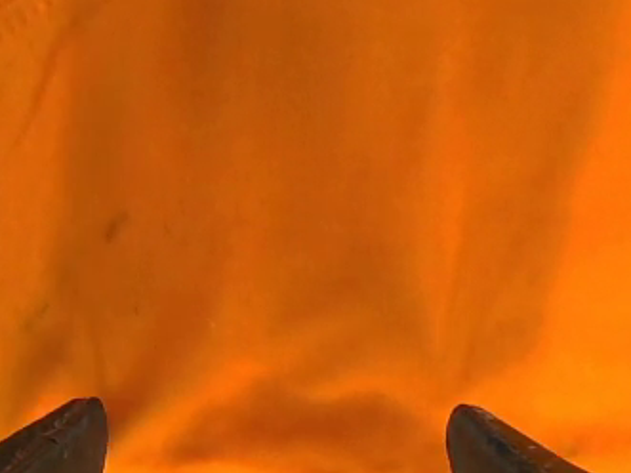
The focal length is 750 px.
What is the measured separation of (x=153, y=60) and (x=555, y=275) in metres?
0.084

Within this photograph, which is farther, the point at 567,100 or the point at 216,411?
the point at 216,411

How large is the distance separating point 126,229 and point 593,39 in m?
0.087

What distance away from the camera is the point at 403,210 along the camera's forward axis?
13.9 cm

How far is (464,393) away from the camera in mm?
157

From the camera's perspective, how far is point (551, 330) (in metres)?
0.150

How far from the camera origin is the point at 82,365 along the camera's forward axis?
149 millimetres

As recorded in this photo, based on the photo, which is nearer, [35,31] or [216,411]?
[35,31]

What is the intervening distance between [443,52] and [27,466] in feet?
0.302

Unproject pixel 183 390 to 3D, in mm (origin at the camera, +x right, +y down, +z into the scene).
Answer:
(-27, 32, 150)

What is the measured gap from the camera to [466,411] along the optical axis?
0.141m

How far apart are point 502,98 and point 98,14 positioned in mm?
68

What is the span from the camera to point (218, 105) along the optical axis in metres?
0.130

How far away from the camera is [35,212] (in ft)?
0.448

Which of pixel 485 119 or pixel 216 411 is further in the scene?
pixel 216 411

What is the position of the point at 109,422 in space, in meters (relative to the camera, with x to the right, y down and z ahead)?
(-0.044, 0.039, 0.152)

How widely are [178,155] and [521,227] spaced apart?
2.52 inches

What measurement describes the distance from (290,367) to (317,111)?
5.2 centimetres

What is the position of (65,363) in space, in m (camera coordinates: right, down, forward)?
(-0.051, 0.026, 0.149)

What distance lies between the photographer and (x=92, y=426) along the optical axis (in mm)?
137

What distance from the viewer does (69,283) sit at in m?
0.143
